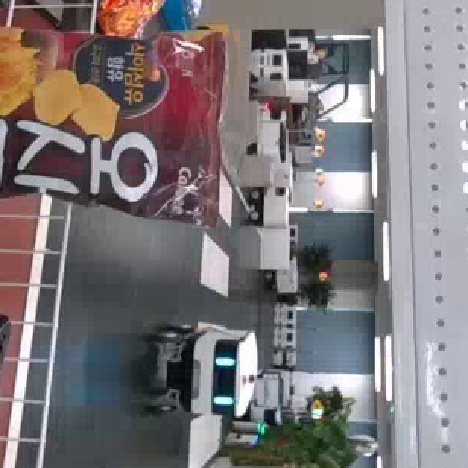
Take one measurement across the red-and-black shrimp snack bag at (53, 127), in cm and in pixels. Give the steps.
Real size ≈ 11.6 cm
Opposite edges: (50, 193), (59, 34)
Size in pixels = √((59 - 50)² + (193 - 34)²) = 159 px
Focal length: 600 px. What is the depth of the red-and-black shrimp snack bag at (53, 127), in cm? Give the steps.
Depth = focal length · real size / size in pixels = 600 · 11.6 / 159 = 43.8 cm
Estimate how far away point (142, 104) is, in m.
0.432
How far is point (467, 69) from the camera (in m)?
0.456
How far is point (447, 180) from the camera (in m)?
0.436
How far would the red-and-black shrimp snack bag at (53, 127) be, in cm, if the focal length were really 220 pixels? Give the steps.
Depth = focal length · real size / size in pixels = 220 · 11.6 / 159 = 16.1 cm
